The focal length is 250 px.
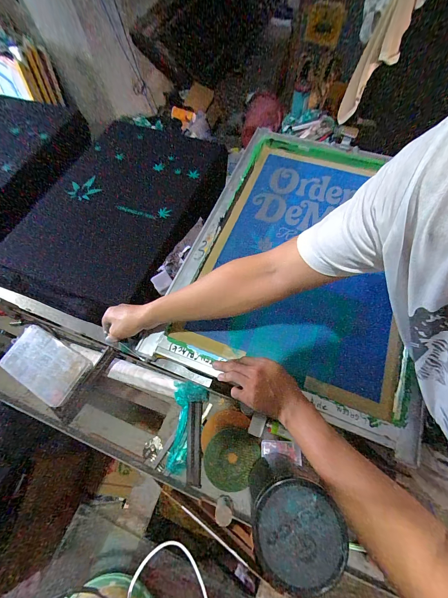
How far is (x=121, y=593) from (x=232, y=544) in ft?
0.509

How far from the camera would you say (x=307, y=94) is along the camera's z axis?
5.487 feet

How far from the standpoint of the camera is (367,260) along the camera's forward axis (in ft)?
0.945

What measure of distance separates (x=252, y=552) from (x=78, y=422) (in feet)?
1.207

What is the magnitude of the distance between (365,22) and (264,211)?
1.595 metres

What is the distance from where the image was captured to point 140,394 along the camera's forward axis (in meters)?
0.484

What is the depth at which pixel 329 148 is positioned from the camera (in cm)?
75.7

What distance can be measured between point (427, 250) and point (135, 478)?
54.5cm

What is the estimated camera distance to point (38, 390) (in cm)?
48.1

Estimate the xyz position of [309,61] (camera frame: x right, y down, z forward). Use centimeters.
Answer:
(46.4, -128.3, 142.0)

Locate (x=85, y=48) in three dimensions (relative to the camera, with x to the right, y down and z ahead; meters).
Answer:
(-0.726, -1.303, 1.385)

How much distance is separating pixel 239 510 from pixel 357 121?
6.484 ft

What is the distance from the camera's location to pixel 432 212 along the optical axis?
216 millimetres

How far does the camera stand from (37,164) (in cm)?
82.4

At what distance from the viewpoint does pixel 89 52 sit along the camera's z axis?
1.399 metres

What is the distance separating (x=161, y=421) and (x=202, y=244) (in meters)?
0.400

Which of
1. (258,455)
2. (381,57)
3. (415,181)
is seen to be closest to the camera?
(415,181)

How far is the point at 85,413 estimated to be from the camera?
47.6 centimetres

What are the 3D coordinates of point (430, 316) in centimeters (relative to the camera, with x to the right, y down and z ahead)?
(22.6, 2.0, 26.9)

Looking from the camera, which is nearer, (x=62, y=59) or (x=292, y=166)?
(x=292, y=166)

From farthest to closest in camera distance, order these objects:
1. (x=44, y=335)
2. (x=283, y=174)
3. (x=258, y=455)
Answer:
(x=283, y=174)
(x=44, y=335)
(x=258, y=455)

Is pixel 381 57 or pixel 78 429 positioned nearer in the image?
pixel 78 429

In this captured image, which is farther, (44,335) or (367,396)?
(44,335)
